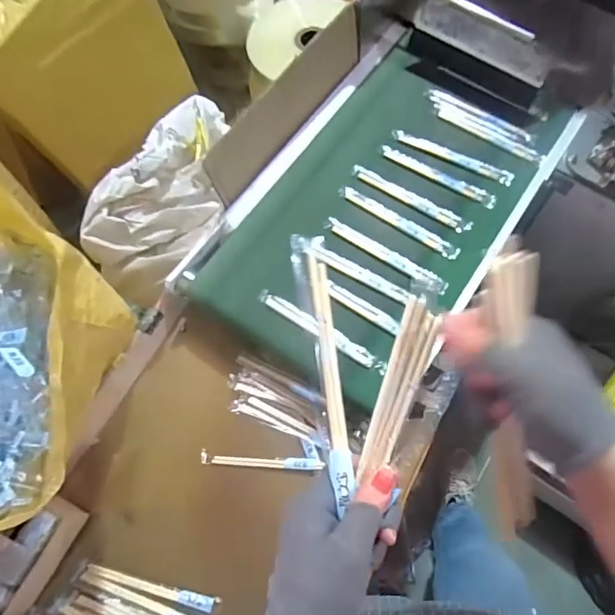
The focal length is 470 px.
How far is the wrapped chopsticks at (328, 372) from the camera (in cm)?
32.8
